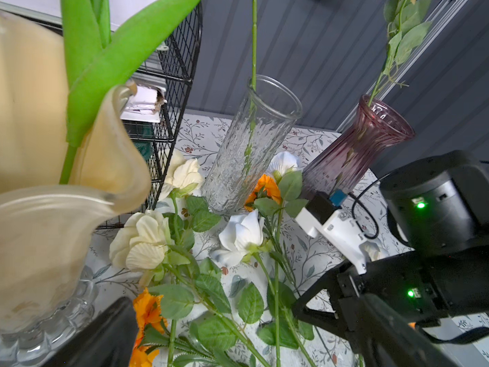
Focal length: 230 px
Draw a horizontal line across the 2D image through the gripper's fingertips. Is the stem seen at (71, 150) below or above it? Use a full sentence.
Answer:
In the 2D image, the stem seen at (71, 150) is above the gripper's fingertips.
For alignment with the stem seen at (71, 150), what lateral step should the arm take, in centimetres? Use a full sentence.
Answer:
The lateral move that lines the hand up with the stem seen at (71, 150) is 10 centimetres to the left.
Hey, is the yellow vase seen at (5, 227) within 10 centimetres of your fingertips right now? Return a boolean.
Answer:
True
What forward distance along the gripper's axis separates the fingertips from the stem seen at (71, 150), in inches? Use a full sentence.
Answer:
The remaining forward travel before the fingers are even with the stem seen at (71, 150) is 3 inches.
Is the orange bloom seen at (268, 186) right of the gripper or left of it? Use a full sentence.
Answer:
Measured against the claw, the orange bloom seen at (268, 186) lies right.
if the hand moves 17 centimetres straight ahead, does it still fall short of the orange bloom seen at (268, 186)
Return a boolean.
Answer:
True
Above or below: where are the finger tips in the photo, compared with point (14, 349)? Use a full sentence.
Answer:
In the photo, the finger tips are above point (14, 349).
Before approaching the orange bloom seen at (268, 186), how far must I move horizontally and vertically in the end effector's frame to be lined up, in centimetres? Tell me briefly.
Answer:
Go 4 centimetres to the right and 11 centimetres down.
